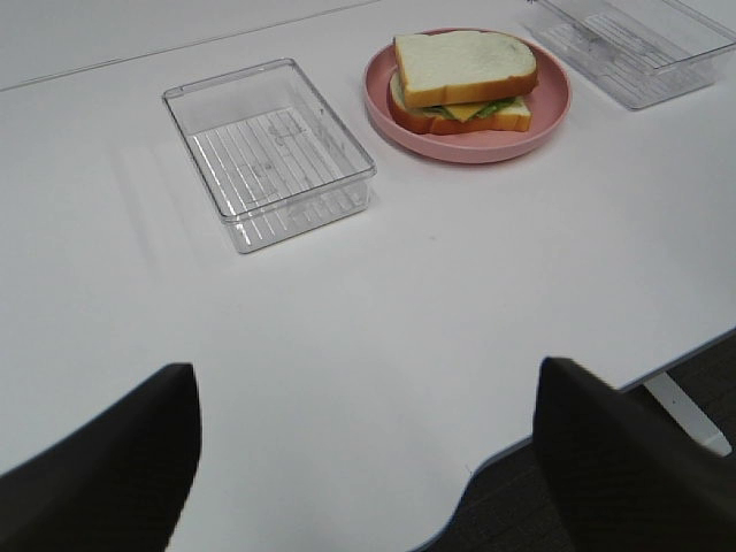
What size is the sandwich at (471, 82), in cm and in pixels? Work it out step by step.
Actual span ≈ 14.6 cm
Edge pixels: (390, 82), (536, 82)
Span in pixels = 536 - 390 = 146 px
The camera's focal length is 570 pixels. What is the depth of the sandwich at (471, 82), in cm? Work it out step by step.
Distance from the camera = focal length · actual span / span in pixels = 570 · 14.6 / 146 = 57.0 cm
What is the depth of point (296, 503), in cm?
34.3
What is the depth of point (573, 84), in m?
0.629
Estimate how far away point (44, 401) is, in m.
0.385
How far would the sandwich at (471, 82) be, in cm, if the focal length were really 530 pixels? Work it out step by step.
Distance from the camera = focal length · actual span / span in pixels = 530 · 14.6 / 146 = 53.0 cm
